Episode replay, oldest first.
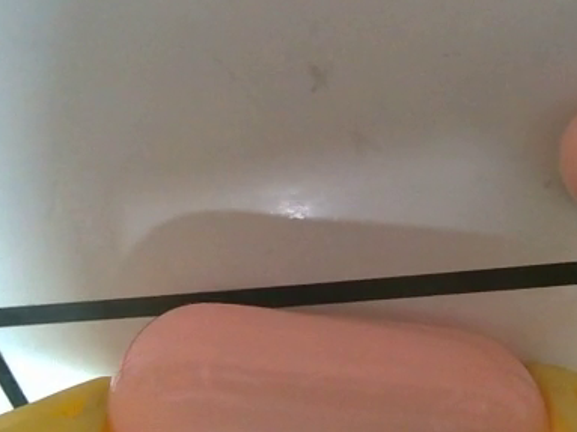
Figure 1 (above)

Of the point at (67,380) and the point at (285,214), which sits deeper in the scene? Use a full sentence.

Looking at the point at (67,380) and the point at (285,214), the one further back is the point at (67,380).

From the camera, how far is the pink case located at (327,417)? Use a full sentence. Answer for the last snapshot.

Measured from the camera, the pink case located at (327,417) is 7 centimeters away.

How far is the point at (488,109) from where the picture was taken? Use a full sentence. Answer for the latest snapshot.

The camera sees the point at (488,109) at a depth of 7 centimeters.

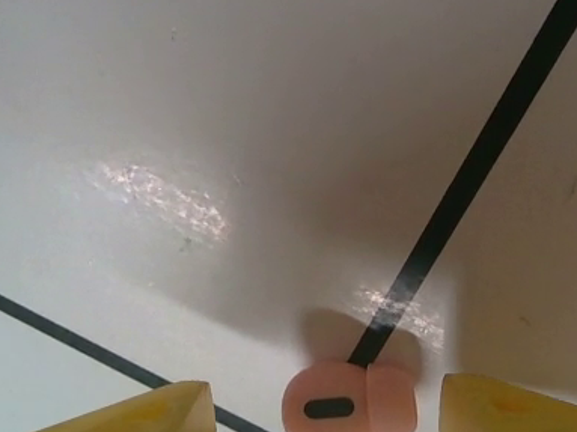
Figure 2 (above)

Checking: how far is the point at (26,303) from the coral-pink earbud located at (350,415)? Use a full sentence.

The point at (26,303) and the coral-pink earbud located at (350,415) are 7 centimeters apart.

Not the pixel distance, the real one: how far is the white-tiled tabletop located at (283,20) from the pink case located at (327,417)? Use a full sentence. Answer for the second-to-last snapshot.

The actual distance between the white-tiled tabletop located at (283,20) and the pink case located at (327,417) is close to 5 centimeters.

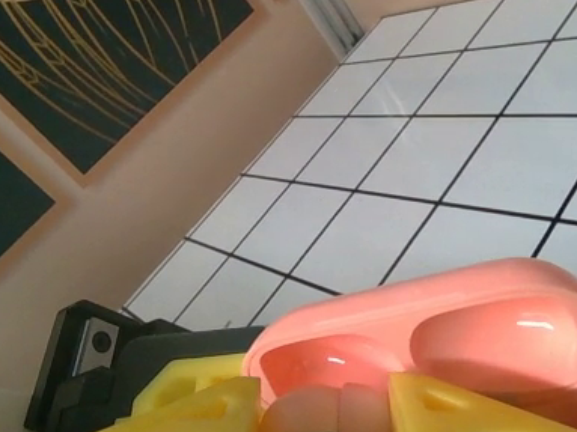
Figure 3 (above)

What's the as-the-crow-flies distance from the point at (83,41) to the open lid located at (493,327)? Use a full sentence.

distance from the point at (83,41) to the open lid located at (493,327) is roughly 67 centimeters

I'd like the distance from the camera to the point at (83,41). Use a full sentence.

Measured from the camera, the point at (83,41) is 67 centimeters away.

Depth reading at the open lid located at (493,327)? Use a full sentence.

The camera's distance to the open lid located at (493,327) comes out to 9 centimeters.

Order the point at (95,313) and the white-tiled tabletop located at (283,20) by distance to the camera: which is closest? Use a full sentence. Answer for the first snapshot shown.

Depth-wise, of the point at (95,313) and the white-tiled tabletop located at (283,20), the nearer is the white-tiled tabletop located at (283,20).

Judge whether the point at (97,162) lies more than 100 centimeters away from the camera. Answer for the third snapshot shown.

No

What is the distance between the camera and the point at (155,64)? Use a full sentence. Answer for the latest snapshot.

The depth of the point at (155,64) is 71 centimeters.

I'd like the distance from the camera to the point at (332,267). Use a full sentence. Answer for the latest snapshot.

The depth of the point at (332,267) is 48 centimeters.

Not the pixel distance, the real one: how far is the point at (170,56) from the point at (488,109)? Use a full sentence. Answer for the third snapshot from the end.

distance from the point at (170,56) to the point at (488,109) is roughly 4 centimeters

